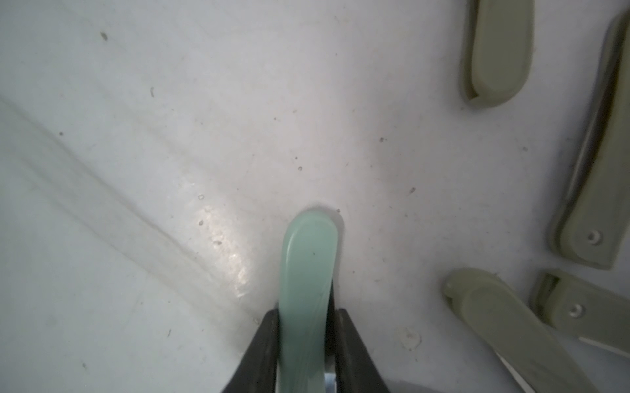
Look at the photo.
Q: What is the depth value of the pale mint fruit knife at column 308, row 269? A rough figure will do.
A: 9 cm
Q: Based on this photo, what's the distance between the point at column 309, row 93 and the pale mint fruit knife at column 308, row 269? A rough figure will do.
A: 7 cm
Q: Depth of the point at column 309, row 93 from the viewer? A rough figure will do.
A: 9 cm
